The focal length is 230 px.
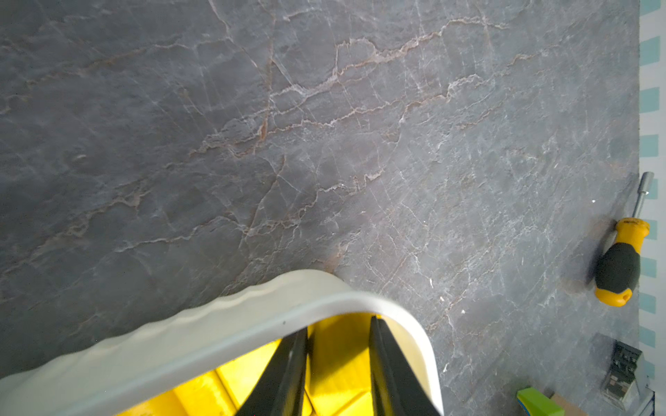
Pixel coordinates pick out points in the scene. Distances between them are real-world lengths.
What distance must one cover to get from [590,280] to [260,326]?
0.404 m

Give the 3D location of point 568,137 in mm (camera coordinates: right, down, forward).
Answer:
(248, -65, 246)

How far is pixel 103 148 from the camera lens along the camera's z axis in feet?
0.342

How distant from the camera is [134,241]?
11.1cm

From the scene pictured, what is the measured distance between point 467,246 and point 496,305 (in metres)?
0.071

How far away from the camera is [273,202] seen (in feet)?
0.441

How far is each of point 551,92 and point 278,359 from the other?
315mm

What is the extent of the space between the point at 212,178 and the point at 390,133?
114 millimetres

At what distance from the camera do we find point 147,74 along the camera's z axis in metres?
0.109

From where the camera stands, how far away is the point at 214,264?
125 millimetres

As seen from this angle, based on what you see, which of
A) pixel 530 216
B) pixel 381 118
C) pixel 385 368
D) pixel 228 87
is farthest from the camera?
pixel 530 216

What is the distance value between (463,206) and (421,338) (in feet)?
0.417

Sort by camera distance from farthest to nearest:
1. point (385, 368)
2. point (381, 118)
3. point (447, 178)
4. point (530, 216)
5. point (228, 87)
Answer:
point (530, 216), point (447, 178), point (381, 118), point (228, 87), point (385, 368)

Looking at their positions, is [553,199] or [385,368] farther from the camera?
[553,199]

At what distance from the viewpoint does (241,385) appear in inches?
4.33

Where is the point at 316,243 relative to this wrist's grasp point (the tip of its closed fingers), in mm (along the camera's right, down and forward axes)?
(-12, -26, 51)

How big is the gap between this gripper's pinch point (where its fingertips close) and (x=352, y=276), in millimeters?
63

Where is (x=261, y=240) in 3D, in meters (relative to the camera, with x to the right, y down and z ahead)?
(-0.043, 0.020, 0.133)

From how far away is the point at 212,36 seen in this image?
11.7cm

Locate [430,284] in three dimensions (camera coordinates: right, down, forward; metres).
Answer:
(0.076, 0.061, 0.185)

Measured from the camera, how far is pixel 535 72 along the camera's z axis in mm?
217

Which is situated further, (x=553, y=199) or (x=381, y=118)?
(x=553, y=199)

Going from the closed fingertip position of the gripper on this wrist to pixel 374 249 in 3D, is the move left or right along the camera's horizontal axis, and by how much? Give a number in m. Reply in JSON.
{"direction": "right", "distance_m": 0.027}

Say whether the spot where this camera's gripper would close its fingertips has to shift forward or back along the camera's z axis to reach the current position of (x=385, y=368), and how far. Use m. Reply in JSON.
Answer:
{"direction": "back", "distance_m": 0.027}

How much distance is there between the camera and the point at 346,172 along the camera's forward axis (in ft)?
0.493

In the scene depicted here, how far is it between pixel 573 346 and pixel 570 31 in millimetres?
336

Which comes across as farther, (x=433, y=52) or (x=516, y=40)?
(x=516, y=40)
